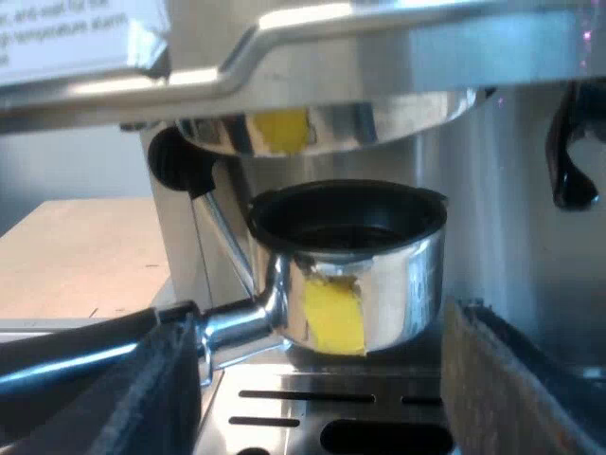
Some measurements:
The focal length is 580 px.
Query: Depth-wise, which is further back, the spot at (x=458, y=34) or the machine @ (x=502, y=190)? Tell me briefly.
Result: The machine @ (x=502, y=190), I'd say.
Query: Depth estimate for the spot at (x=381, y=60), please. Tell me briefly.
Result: Somewhere near 4.0 inches.
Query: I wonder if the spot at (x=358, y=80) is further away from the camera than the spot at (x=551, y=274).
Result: nope
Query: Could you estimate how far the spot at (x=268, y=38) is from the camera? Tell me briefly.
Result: Looks like 4.1 inches.
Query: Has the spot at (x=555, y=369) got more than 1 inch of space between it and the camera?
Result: yep
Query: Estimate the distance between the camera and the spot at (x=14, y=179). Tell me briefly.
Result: The camera is 33.2 inches from the spot at (x=14, y=179).
